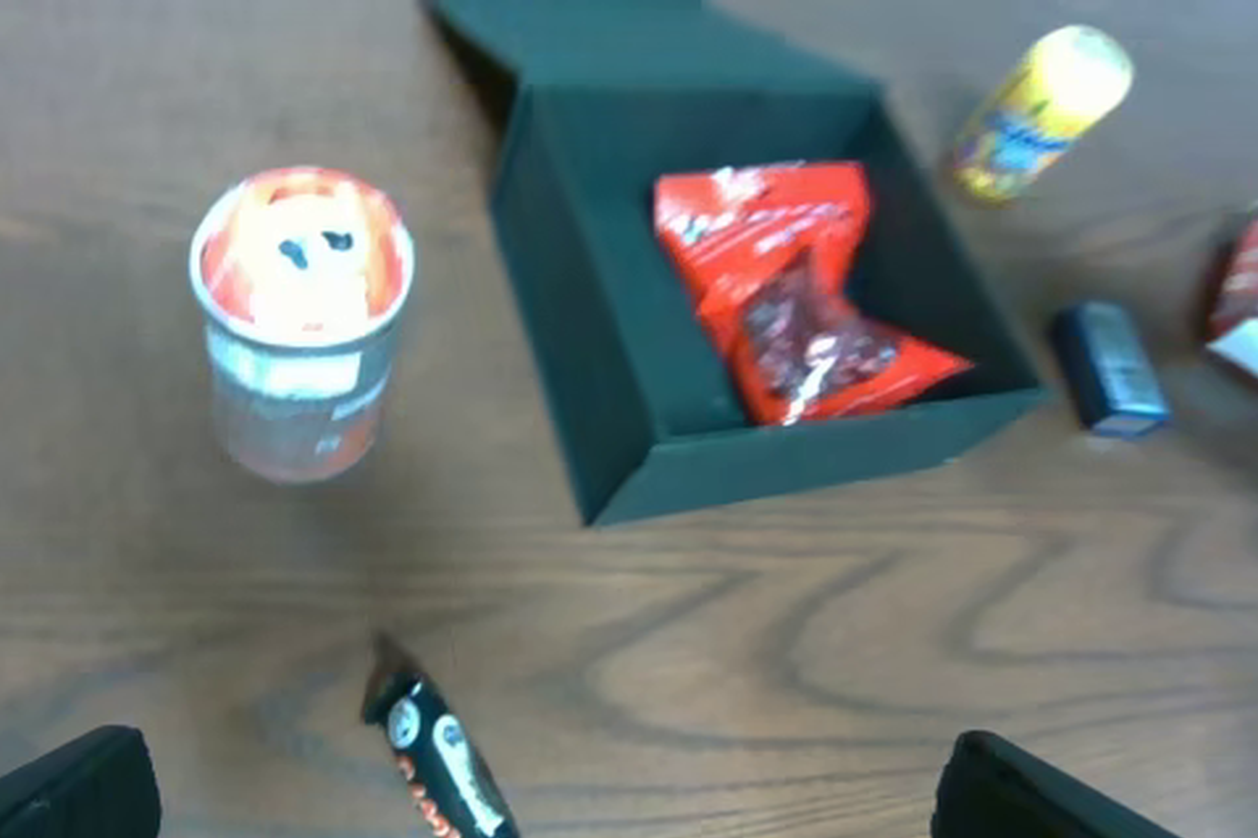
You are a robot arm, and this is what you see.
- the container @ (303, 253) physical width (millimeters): 59
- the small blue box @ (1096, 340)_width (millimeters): 47
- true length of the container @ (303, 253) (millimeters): 119
